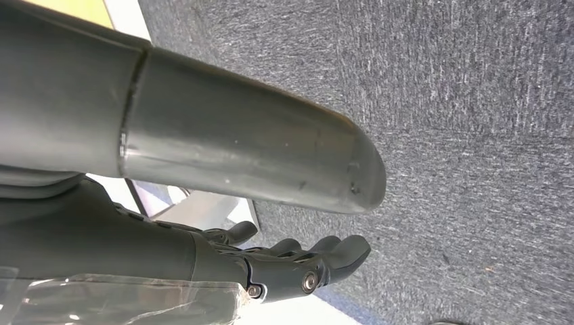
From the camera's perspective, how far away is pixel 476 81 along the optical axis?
0.574m

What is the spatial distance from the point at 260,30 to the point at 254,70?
145 millimetres

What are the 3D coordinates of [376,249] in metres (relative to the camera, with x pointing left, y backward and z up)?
(-0.310, -0.994, -0.284)

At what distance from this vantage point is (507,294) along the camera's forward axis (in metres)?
0.724

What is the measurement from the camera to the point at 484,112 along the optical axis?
587 millimetres

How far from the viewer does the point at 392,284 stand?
100.6 centimetres

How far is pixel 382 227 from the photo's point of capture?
0.932 metres

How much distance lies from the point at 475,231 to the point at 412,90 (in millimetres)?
381

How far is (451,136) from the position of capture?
0.653 metres

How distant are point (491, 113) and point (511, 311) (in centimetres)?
52.7

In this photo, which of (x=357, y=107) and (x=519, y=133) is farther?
(x=357, y=107)

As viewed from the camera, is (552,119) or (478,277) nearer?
(552,119)

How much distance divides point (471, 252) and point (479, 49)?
0.500 m

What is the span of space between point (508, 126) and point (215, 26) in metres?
0.976

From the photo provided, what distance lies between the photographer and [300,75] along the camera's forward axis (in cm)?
89.6

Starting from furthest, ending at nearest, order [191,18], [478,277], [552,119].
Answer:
[191,18] > [478,277] > [552,119]

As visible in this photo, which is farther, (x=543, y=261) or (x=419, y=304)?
(x=419, y=304)

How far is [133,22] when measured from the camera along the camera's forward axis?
1.478 metres

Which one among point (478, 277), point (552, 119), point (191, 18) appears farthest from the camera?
point (191, 18)

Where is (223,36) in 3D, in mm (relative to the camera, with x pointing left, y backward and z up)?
(231, -1076, 480)

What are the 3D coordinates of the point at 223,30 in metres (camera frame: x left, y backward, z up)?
(0.231, -1.065, 0.498)

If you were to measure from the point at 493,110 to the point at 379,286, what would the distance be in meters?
0.739

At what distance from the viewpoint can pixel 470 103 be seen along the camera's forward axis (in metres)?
0.599
